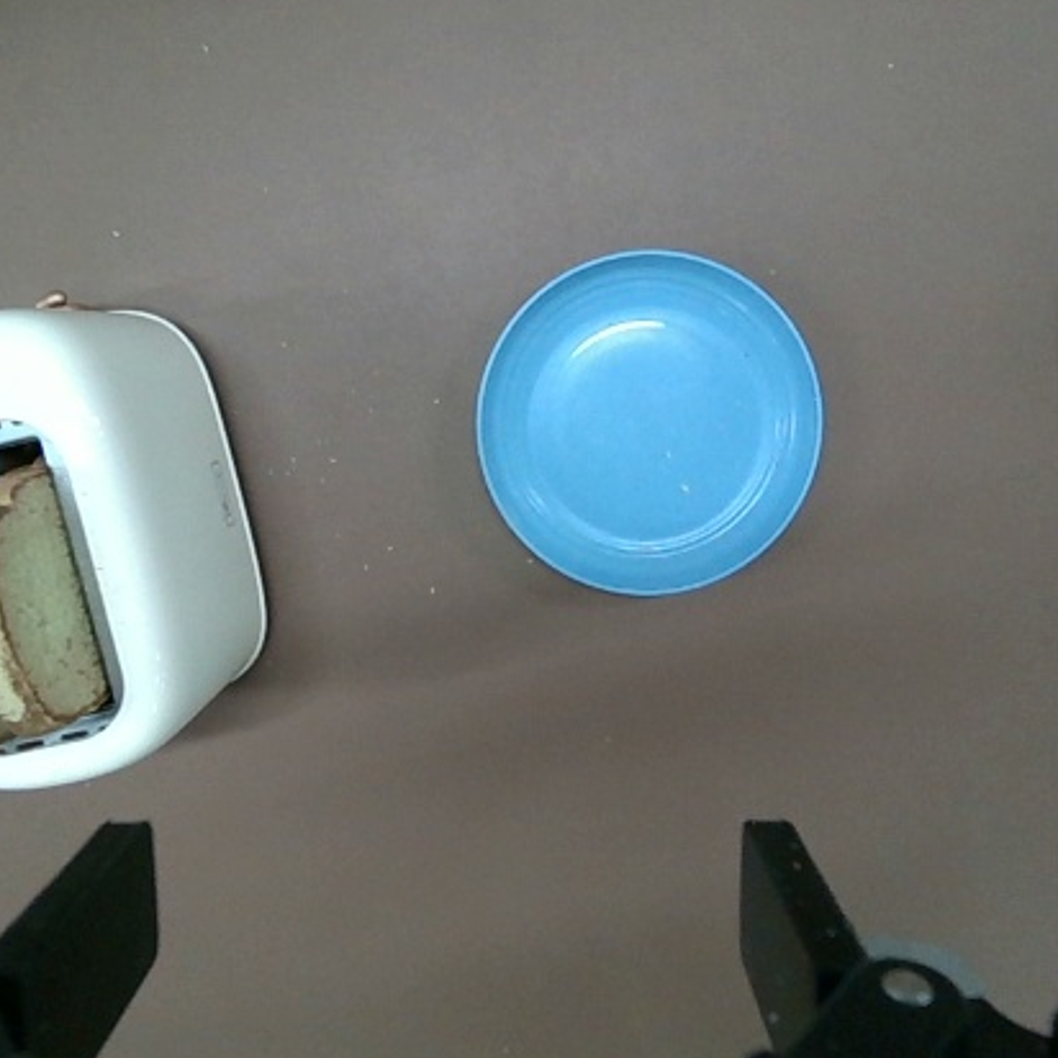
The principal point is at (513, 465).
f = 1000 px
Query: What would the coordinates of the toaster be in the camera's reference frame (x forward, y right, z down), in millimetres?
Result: (454, -190, -34)
